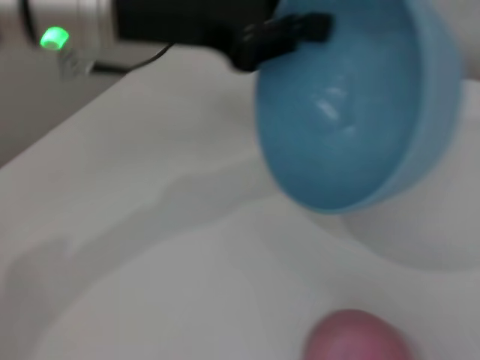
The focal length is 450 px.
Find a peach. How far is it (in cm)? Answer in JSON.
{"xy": [360, 341], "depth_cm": 28.2}
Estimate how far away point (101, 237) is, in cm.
48.1
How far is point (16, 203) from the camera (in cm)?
60.5
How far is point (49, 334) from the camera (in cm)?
41.2
